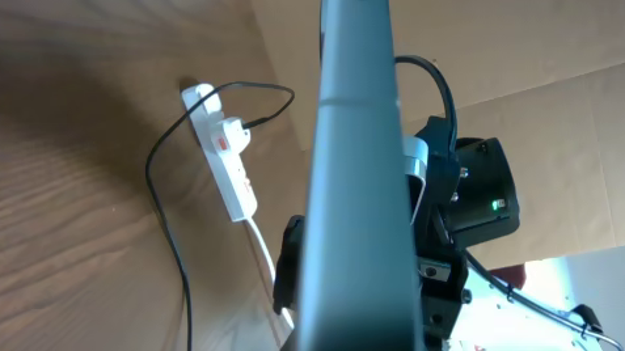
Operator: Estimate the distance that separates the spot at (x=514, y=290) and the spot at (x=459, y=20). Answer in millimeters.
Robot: approx. 678 millimeters
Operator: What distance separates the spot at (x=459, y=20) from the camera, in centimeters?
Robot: approx. 87.3 centimeters
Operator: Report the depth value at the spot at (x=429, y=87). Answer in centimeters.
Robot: approx. 92.4 centimeters
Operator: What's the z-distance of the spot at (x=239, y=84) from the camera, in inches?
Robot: approx. 31.3 inches
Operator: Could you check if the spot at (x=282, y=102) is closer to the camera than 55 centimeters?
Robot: no
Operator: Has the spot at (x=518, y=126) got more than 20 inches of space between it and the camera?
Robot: yes
